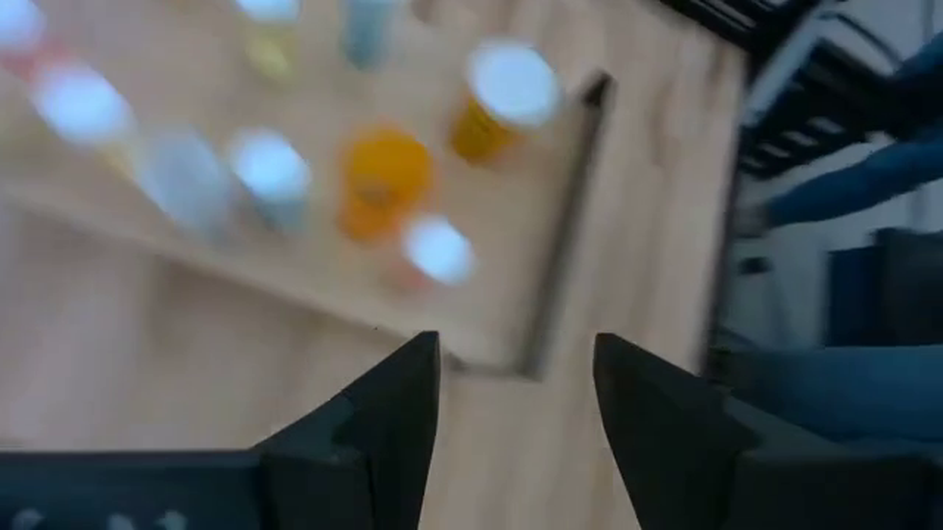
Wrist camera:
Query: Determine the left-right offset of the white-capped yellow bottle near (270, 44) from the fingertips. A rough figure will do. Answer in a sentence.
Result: The side offset from the fingertips to the white-capped yellow bottle near (270, 44) works out to 13 centimeters left.
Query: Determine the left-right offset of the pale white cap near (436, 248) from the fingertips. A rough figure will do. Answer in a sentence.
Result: The side offset from the fingertips to the pale white cap near (436, 248) works out to 3 centimeters left.
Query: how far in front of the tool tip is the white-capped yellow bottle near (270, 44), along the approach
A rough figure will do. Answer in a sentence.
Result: Depth-wise, along the approach, the white-capped yellow bottle near (270, 44) lies in front of the fingers by 20 centimeters.
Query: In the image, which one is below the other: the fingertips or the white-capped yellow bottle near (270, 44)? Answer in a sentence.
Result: In the image, the fingertips are below the white-capped yellow bottle near (270, 44).
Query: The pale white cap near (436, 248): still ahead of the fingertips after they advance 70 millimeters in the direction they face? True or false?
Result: true
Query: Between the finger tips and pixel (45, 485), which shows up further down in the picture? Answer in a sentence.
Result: In the picture, pixel (45, 485) appears further down.
